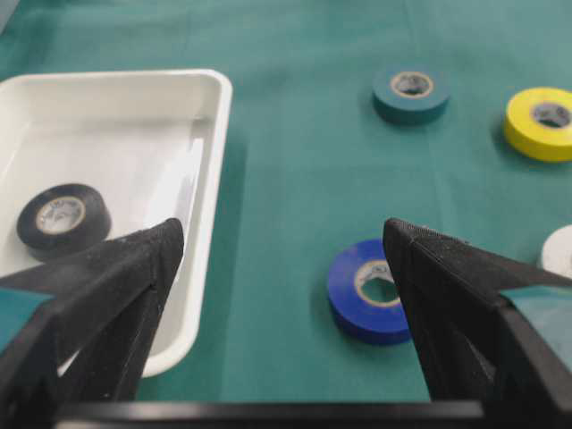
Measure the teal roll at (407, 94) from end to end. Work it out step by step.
Actual span ≈ 6.7 cm
Endpoints: (374, 94), (449, 94)
Span in the image = 449 - 374 = 75 px
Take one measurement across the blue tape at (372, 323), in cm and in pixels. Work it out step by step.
Actual span ≈ 7.0 cm
Endpoints: (348, 249), (378, 343)
Span in the image = √((378 - 348)² + (343 - 249)²) = 99 px
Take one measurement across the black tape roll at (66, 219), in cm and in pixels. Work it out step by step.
Actual span ≈ 6.6 cm
Endpoints: (23, 241), (103, 201)
Span in the image = √((103 - 23)² + (241 - 201)²) = 89 px
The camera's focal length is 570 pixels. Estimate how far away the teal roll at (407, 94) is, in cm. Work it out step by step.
Distance from the camera = focal length × actual span / span in the image = 570 × 6.7 / 75 = 50.9 cm
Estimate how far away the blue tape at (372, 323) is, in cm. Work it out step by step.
Distance from the camera = focal length × actual span / span in the image = 570 × 7.0 / 99 = 40.3 cm
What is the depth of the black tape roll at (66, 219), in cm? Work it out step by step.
Distance from the camera = focal length × actual span / span in the image = 570 × 6.6 / 89 = 42.3 cm
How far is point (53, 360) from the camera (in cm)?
9.0
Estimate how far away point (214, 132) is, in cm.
46.6
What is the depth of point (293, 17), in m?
0.643
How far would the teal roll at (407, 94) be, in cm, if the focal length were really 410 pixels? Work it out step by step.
Distance from the camera = focal length × actual span / span in the image = 410 × 6.7 / 75 = 36.6 cm
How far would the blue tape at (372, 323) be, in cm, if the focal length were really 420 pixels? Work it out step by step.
Distance from the camera = focal length × actual span / span in the image = 420 × 7.0 / 99 = 29.7 cm
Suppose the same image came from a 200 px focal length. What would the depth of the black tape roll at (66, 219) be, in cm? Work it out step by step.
Distance from the camera = focal length × actual span / span in the image = 200 × 6.6 / 89 = 14.8 cm
